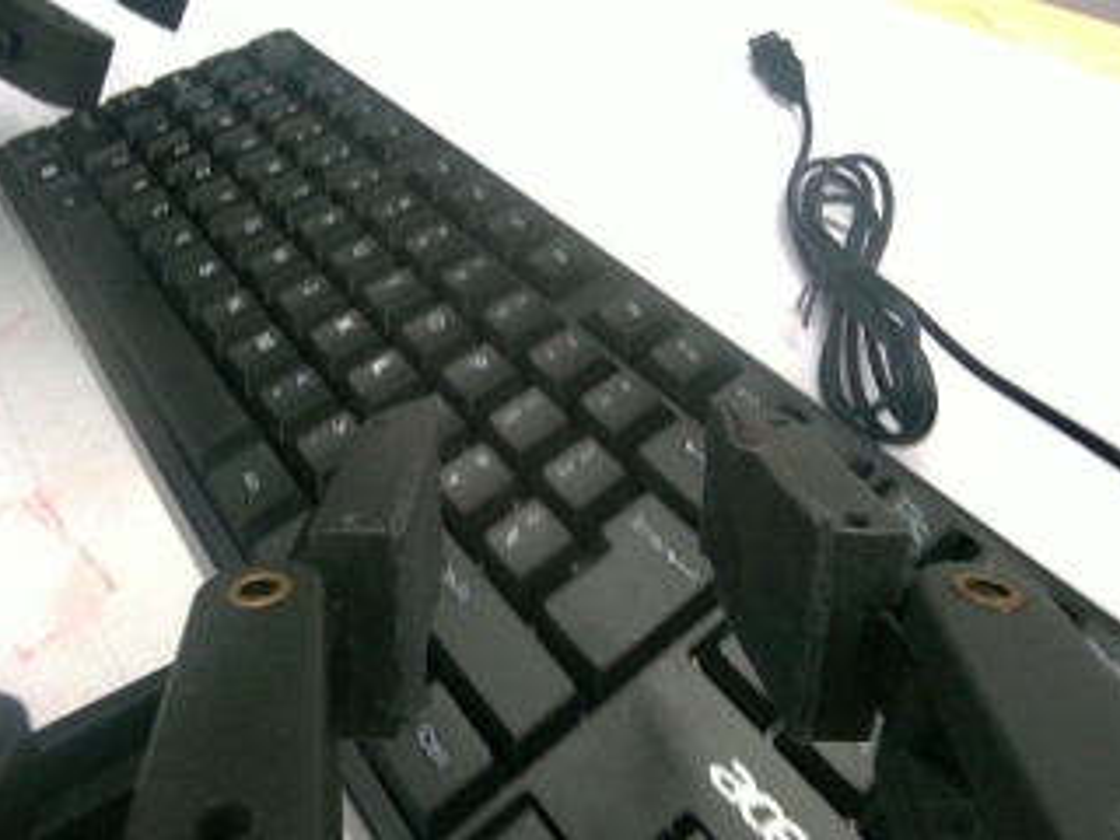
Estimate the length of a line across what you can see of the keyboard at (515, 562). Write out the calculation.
Real span ≈ 13.2 cm
Edges: (347, 796), (694, 317)
Span in the image = sqrt((694 - 347)^2 + (796 - 317)^2) = 591 px
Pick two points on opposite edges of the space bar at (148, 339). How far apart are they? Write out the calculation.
Real span ≈ 1.6 cm
Edges: (125, 356), (177, 321)
Span in the image = sqrt((177 - 125)^2 + (356 - 321)^2) = 63 px
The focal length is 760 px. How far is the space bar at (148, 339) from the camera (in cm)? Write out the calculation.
Depth = focal length * real span / span in the image = 760 * 1.6 / 63 = 19.3 cm
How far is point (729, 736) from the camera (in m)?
0.131
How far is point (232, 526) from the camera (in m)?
0.164
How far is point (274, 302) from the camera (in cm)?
20.6
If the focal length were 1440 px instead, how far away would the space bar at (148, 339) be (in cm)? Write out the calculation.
Depth = focal length * real span / span in the image = 1440 * 1.6 / 63 = 36.6 cm
